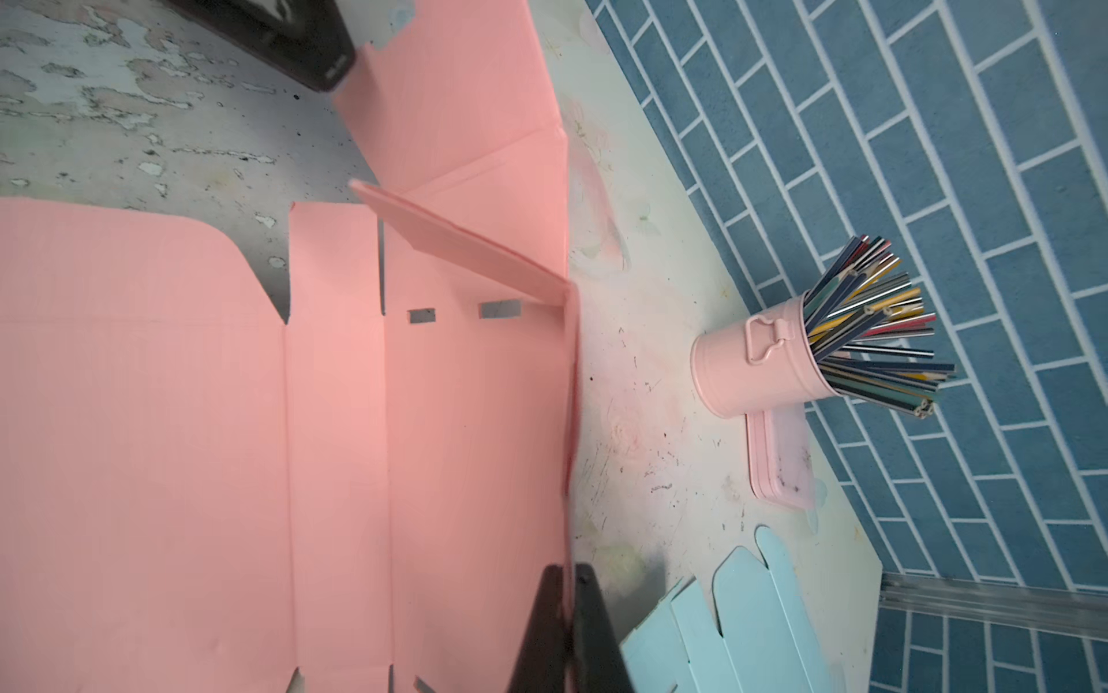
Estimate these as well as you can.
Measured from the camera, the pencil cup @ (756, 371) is 14 inches away.
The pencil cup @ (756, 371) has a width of 4 inches.
